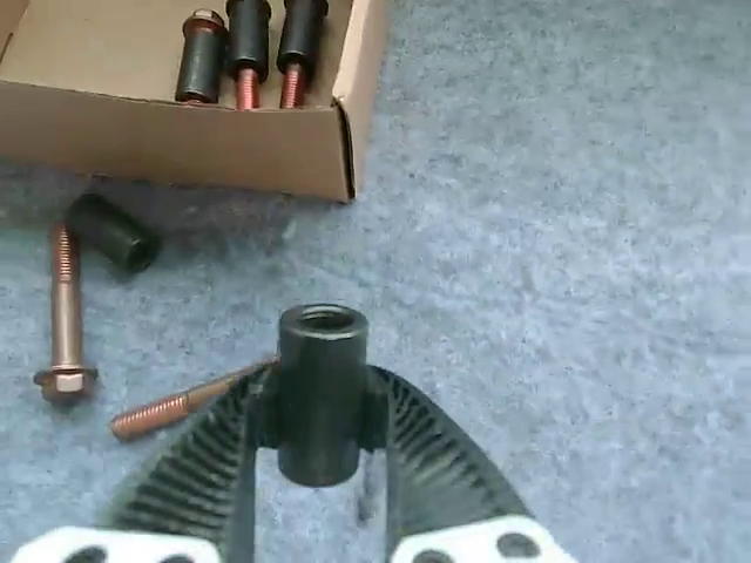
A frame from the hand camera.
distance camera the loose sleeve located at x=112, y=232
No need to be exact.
21 centimeters
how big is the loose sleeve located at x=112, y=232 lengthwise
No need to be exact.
4 centimeters
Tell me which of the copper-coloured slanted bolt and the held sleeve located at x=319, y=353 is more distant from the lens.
the copper-coloured slanted bolt
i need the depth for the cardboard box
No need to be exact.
19 centimeters
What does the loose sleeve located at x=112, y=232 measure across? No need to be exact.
2 centimeters
